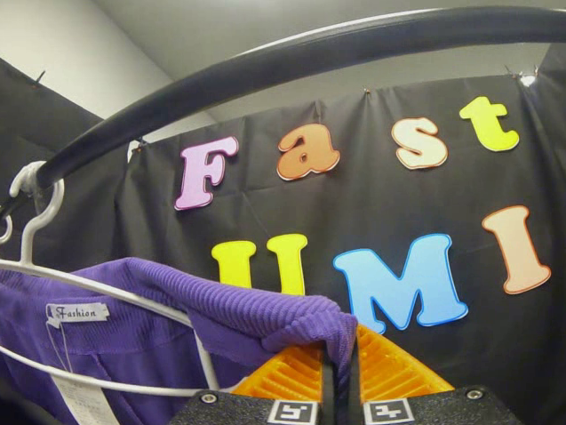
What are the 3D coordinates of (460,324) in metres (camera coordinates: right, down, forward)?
(0.435, 0.345, 0.574)

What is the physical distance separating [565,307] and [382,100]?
107.7 cm

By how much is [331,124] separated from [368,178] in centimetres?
32.0

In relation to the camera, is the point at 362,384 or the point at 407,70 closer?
the point at 362,384

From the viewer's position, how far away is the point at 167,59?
221.2 cm

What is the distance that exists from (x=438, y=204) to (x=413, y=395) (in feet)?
2.573

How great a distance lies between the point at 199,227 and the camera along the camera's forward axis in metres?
0.990

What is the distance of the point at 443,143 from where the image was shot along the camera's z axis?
2.683ft

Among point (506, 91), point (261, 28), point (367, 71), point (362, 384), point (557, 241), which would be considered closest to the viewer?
point (362, 384)

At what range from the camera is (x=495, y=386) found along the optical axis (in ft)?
1.486

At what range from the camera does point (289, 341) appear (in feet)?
0.390

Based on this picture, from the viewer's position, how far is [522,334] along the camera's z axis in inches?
18.94

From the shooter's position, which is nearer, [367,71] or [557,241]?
[557,241]

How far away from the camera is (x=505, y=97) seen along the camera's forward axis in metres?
0.776

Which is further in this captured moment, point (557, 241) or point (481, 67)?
point (481, 67)

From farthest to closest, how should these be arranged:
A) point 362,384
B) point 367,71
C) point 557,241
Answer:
point 367,71 → point 557,241 → point 362,384

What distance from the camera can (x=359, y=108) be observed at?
1.025 metres

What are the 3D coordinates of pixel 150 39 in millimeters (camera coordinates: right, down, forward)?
(-1323, -1692, 1920)

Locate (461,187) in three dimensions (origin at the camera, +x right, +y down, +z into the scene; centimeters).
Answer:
(53.1, -8.0, 72.7)

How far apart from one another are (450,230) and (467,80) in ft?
2.584

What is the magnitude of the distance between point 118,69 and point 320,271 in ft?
8.555

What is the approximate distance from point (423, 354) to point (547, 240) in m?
0.510

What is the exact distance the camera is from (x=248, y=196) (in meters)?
0.986
